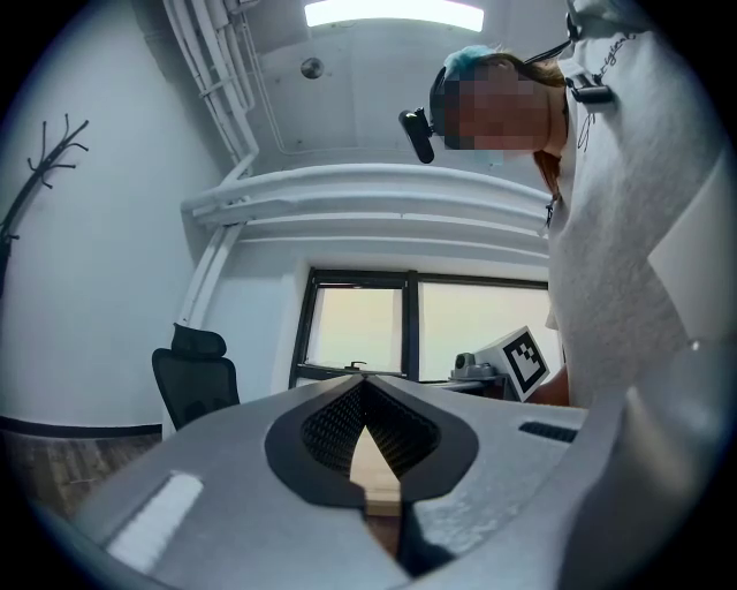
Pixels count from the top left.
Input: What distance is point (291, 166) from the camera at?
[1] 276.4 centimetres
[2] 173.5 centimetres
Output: [2] 173.5 centimetres
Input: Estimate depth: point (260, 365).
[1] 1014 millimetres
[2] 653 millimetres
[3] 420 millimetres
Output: [1] 1014 millimetres
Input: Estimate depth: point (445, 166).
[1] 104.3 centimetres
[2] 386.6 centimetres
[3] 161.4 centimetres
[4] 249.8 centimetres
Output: [3] 161.4 centimetres
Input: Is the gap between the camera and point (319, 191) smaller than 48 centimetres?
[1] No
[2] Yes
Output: [1] No
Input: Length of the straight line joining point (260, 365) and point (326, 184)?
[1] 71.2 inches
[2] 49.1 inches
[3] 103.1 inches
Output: [2] 49.1 inches
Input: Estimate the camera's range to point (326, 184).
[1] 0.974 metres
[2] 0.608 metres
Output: [1] 0.974 metres
